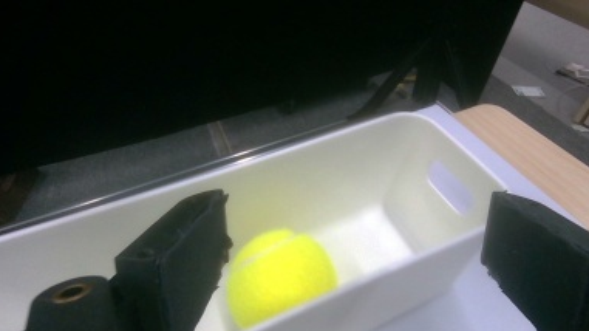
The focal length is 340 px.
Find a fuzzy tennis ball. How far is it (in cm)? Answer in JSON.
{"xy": [282, 274], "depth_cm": 18.8}
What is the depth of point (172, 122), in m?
1.116
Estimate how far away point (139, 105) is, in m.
1.019
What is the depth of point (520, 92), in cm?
158.7
